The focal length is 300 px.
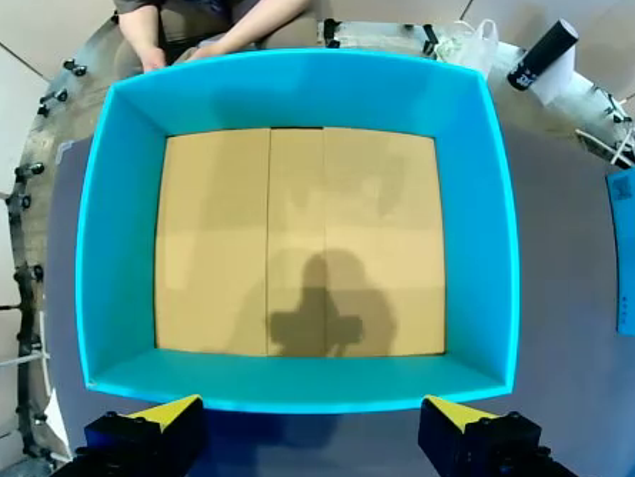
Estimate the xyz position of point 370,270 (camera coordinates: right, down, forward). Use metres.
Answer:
(0.060, 0.036, 0.341)

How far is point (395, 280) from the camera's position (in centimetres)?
34.0

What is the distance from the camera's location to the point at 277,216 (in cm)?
34.9

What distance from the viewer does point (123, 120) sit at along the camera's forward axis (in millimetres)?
259

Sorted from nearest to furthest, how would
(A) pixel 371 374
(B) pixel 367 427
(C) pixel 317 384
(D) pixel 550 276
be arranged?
1. (C) pixel 317 384
2. (A) pixel 371 374
3. (B) pixel 367 427
4. (D) pixel 550 276

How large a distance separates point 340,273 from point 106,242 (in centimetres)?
25.3

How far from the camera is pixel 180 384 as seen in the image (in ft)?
0.693

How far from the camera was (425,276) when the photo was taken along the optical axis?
13.45 inches

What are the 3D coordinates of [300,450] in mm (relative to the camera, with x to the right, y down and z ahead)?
(-21, 260, 306)

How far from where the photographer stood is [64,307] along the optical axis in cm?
33.0

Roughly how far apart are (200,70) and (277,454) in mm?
442

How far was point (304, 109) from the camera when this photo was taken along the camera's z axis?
327mm

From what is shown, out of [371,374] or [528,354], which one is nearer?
[371,374]

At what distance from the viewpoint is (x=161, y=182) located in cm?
35.4

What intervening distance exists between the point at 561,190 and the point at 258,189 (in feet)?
1.523

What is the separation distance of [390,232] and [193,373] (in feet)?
0.863

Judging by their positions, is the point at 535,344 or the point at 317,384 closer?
the point at 317,384
